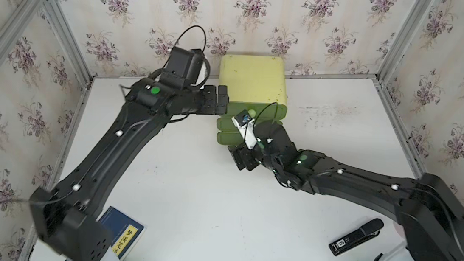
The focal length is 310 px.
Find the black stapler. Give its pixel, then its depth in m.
(368, 231), 0.806 m
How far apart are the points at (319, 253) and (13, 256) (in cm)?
82.0
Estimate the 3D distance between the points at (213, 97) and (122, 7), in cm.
57.2
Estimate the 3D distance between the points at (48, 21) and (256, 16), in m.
0.691
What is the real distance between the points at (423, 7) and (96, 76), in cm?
121.2
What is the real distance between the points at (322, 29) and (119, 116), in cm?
86.8
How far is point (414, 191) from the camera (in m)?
0.476
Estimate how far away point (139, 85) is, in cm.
53.4
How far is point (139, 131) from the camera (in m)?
0.492
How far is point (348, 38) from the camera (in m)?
1.161
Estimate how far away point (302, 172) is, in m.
0.613
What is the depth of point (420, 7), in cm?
102.2
